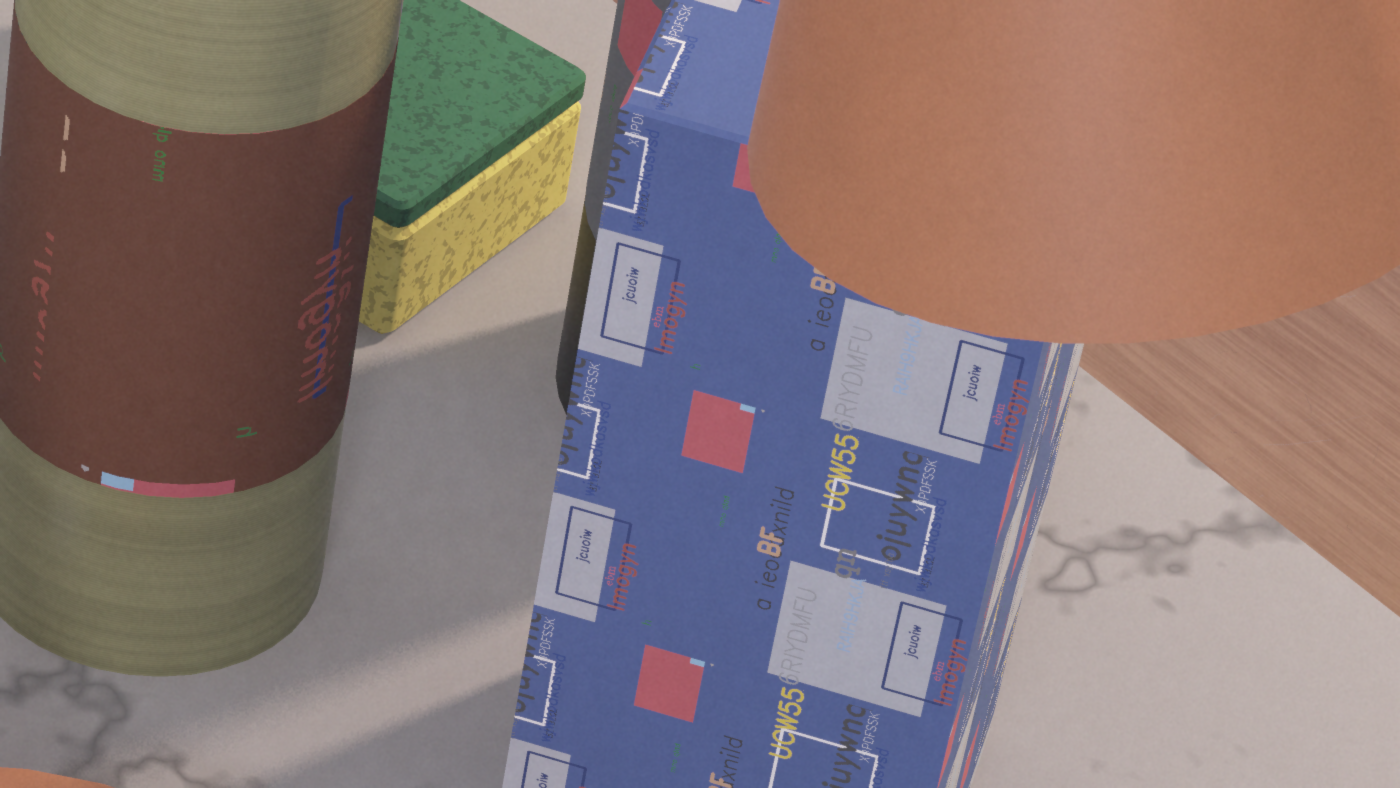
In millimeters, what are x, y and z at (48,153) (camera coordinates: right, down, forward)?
(-101, -37, 937)

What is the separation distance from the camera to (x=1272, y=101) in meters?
0.677

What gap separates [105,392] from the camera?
0.958 m

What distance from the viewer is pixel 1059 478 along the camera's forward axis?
3.502 feet

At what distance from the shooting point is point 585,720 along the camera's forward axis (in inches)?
35.87

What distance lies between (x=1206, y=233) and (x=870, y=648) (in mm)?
217

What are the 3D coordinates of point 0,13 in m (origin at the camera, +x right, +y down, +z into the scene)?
(-0.130, -0.071, 1.124)

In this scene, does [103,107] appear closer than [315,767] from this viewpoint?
Yes

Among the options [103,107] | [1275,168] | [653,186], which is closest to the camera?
[1275,168]

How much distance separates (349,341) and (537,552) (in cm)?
7.2

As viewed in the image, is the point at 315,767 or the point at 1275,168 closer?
the point at 1275,168

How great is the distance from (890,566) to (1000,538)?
0.017 metres

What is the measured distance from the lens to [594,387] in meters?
0.871

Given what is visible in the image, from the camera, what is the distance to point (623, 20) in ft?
3.313

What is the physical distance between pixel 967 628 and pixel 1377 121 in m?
0.208

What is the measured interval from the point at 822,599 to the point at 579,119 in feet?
0.845

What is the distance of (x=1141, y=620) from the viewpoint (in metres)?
1.042

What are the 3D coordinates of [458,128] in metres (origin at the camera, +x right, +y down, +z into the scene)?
(-0.043, -0.047, 1.067)

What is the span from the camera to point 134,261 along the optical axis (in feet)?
3.083

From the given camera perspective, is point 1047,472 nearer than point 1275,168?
No

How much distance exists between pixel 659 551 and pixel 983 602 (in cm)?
4.8

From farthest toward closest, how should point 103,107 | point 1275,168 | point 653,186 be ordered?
point 103,107, point 653,186, point 1275,168

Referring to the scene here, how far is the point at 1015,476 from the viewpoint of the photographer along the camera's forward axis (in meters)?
0.871
